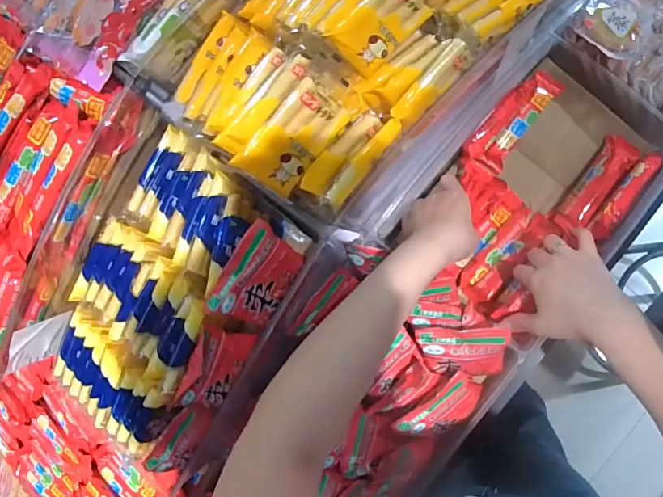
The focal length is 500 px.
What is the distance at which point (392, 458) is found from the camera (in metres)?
0.461

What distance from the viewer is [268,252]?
0.402m

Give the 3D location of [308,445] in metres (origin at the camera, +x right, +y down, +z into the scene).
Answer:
(-0.020, 0.126, 0.311)

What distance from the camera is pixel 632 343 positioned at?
12.99 inches

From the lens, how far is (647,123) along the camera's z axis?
48.2cm

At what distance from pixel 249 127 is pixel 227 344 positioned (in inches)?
6.89

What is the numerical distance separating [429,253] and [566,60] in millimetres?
318

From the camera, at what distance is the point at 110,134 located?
419 millimetres

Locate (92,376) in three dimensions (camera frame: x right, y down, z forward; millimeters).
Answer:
(-256, 111, 466)

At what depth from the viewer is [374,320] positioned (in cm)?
36.4

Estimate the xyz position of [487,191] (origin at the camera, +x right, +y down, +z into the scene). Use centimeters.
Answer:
(16.5, -6.4, 52.3)

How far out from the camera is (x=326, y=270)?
510 millimetres

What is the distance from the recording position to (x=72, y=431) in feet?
1.903

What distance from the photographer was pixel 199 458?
437mm
